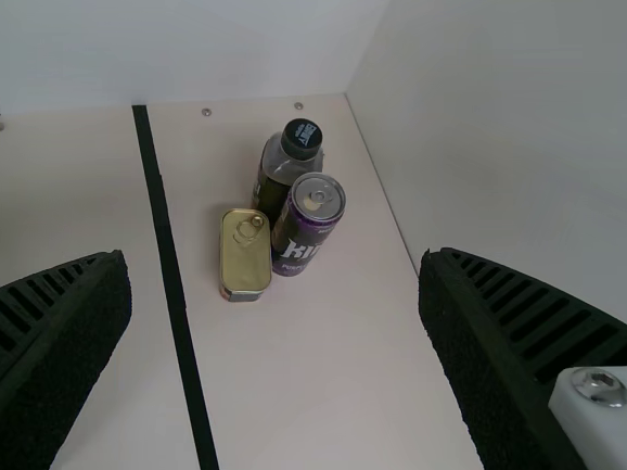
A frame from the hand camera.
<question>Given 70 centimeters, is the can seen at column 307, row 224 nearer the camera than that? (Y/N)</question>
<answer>Y</answer>
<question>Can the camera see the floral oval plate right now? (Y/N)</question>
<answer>N</answer>
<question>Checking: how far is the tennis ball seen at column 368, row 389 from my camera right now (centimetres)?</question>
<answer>tennis ball not visible</answer>
